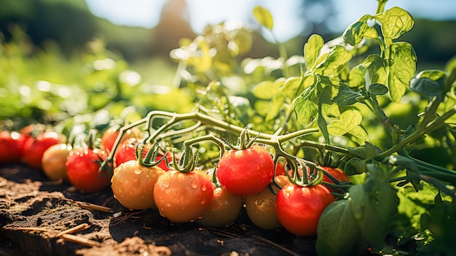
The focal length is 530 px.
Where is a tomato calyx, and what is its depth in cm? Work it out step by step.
Pixel: (242, 141)
Opposite edges: (227, 146), (258, 135)
Size in the image = sqrt((258 - 227)**2 + (146 - 135)**2) = 33 px
Physical size ~ 2.0 cm
Distance from the camera = focal length * physical size / size in the image = 530 * 2.0 / 33 = 32.1 cm
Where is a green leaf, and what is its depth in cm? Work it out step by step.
Pixel: (401, 68)
Opposite edges: (395, 101), (404, 41)
Size in the image = sqrt((404 - 395)**2 + (101 - 41)**2) = 61 px
Physical size ~ 3.7 cm
Distance from the camera = focal length * physical size / size in the image = 530 * 3.7 / 61 = 32.1 cm
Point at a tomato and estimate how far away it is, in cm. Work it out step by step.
Pixel: (183, 195)
Opposite edges: (155, 200), (213, 189)
Size in the image = sqrt((213 - 155)**2 + (200 - 189)**2) = 59 px
Physical size ~ 3.6 cm
Distance from the camera = focal length * physical size / size in the image = 530 * 3.6 / 59 = 32.3 cm
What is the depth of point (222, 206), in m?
0.334
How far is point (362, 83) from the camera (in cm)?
35.9
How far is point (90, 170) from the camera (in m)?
0.395
